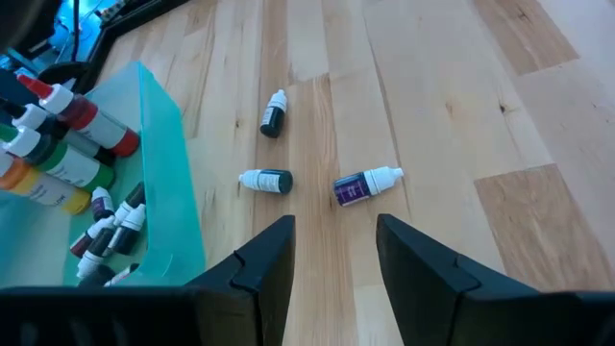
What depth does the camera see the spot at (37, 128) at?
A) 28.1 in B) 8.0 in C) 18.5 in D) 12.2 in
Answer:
D) 12.2 in
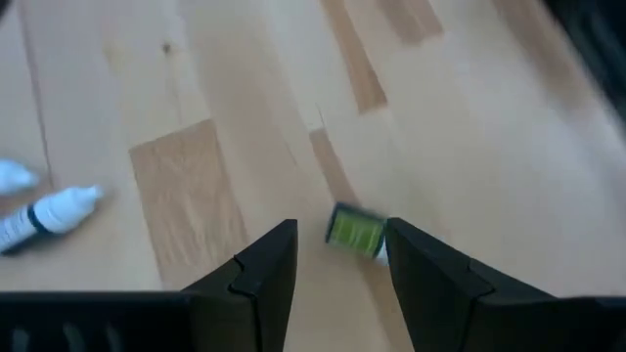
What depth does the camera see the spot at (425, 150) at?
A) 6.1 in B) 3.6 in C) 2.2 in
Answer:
A) 6.1 in
